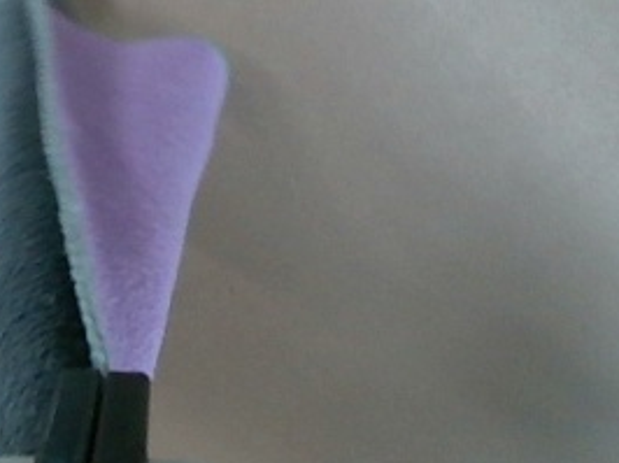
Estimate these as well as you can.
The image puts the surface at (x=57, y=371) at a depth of 16.8 cm.
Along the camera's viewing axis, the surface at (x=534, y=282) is 59.3 cm out.
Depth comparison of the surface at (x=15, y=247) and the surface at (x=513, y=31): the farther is the surface at (x=513, y=31).
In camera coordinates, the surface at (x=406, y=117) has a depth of 51.8 cm.
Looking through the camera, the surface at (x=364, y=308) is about 57.9 cm away.
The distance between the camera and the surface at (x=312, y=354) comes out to 59.1 cm.
